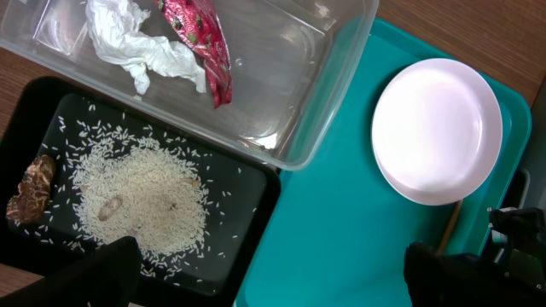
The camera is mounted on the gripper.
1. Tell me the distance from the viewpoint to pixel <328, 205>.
0.354 meters
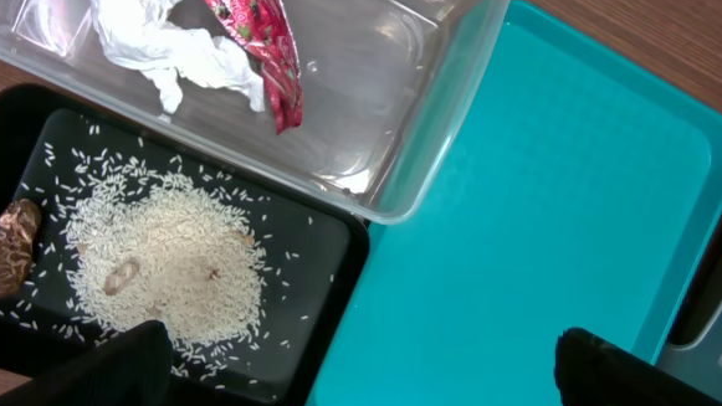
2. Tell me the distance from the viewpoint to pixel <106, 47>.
0.267 meters
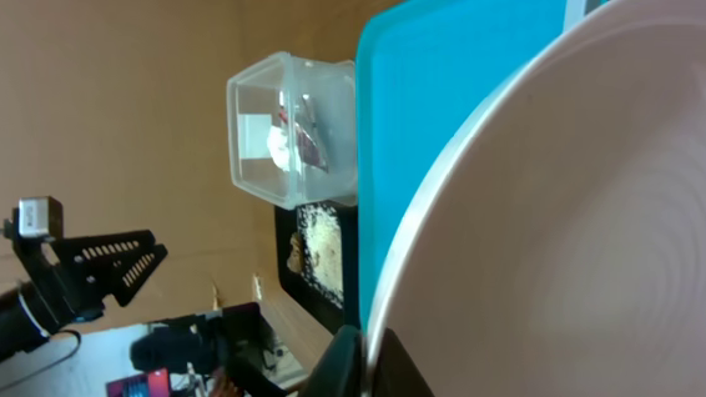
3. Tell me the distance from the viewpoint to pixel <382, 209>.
0.496 meters
